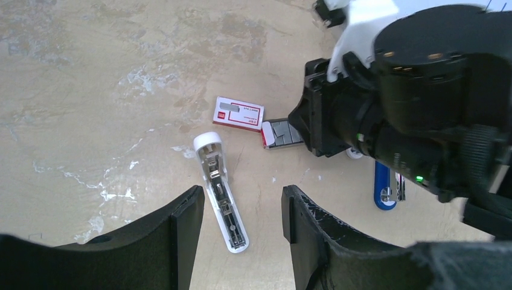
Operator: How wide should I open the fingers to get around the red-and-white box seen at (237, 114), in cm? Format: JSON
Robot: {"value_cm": 3.8}
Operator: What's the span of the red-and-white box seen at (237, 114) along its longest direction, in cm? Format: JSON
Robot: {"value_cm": 6.7}
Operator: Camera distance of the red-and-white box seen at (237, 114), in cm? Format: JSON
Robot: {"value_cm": 36.5}
